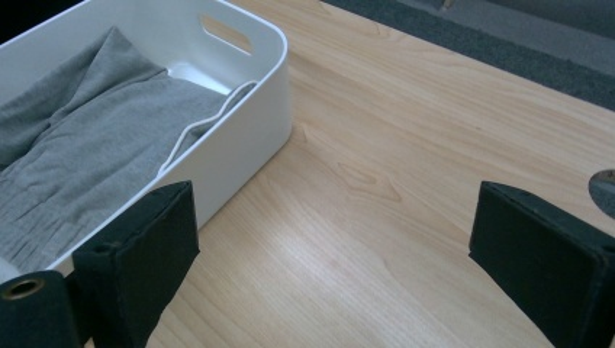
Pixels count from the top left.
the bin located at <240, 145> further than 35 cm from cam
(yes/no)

no

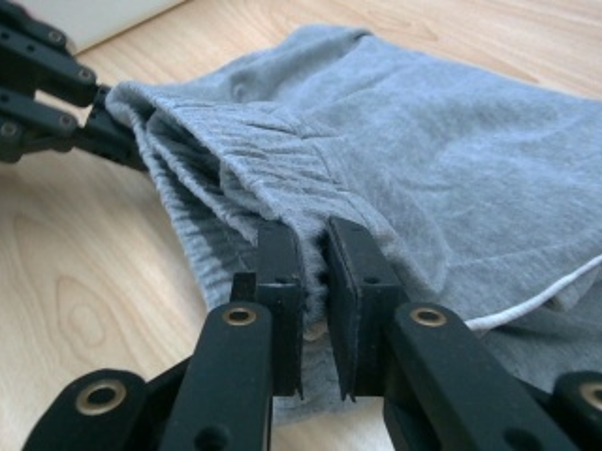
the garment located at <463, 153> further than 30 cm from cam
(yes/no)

no

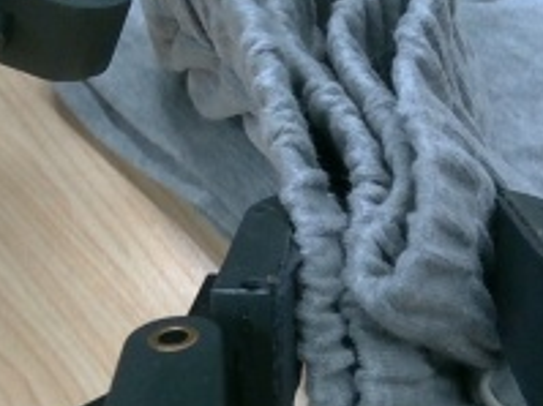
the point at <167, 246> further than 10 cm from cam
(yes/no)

yes

